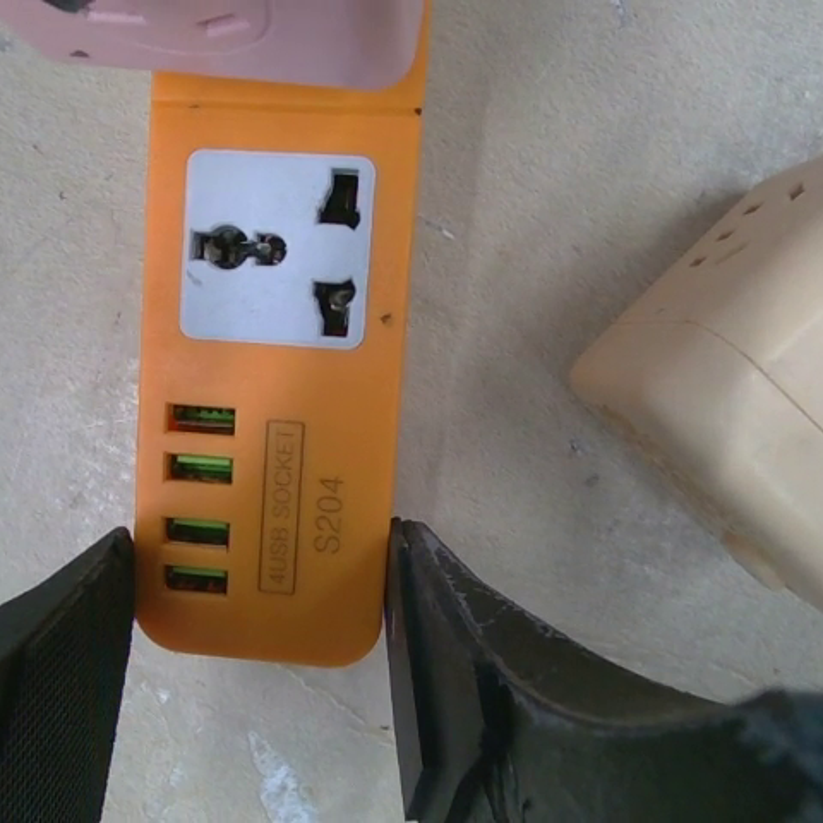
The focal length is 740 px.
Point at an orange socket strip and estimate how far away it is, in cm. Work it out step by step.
Position in the image: (283, 162)
Edges: (143, 343), (401, 358)
Size in the image = sqrt((401 - 143)^2 + (358 - 343)^2) = 258 px
True size: about 4.7 cm
Depth = focal length * true size / size in the image = 740 * 4.7 / 258 = 13.5 cm
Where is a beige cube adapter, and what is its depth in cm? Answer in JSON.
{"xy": [808, 369], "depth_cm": 9.9}
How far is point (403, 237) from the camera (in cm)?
12.9
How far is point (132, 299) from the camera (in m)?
0.169
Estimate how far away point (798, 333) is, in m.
0.098
